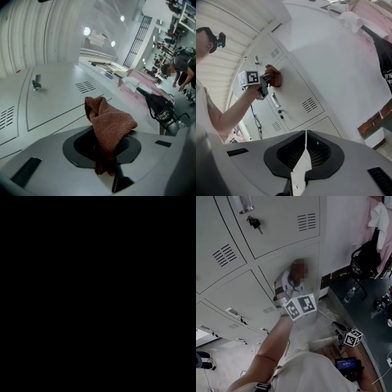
**Depth check: which is nearer the camera, the door @ (294, 93) or the surface at (320, 103)?**
The surface at (320, 103) is closer to the camera.

**Find the distance between the surface at (338, 44) and the camera. Give it in mm.**
Roughly 585 mm.

**Tell me the distance between the door @ (294, 93) and the surface at (315, 118). Give it in mm.**
Looks like 184 mm.

**Does the surface at (257, 74) sit beyond the 170 mm mark from the camera? Yes or no?**
yes

**the depth at the surface at (328, 70)? Give it in mm.**
It's 669 mm away.

**Compute the depth of the surface at (315, 118) in camera coordinates. Give it in mm.**
About 325 mm.

**Depth to the surface at (320, 46), please. Give it in mm.**
I'd estimate 691 mm.

**How far does the surface at (320, 46) sit from the surface at (320, 103)? Give it in mm.**
They're about 839 mm apart.

